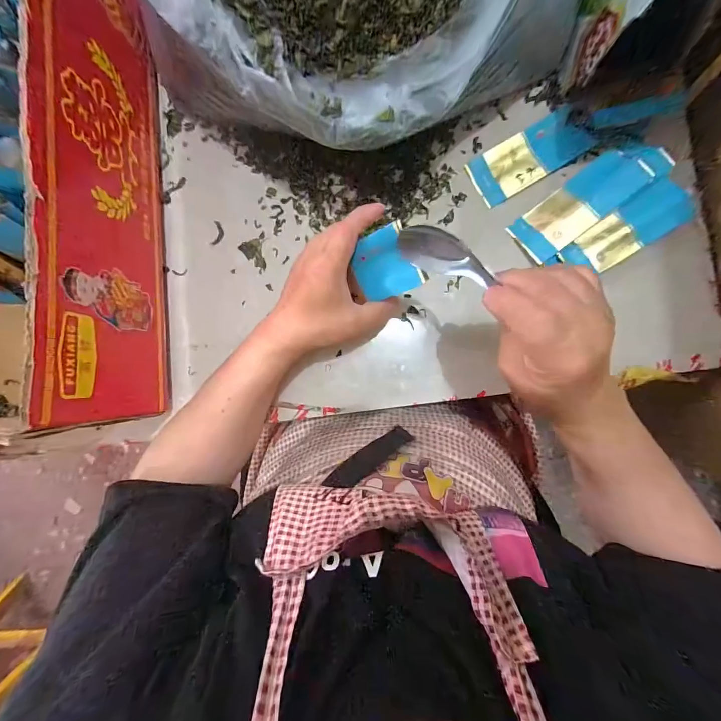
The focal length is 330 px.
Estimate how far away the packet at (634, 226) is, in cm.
33.7
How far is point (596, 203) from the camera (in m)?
0.335
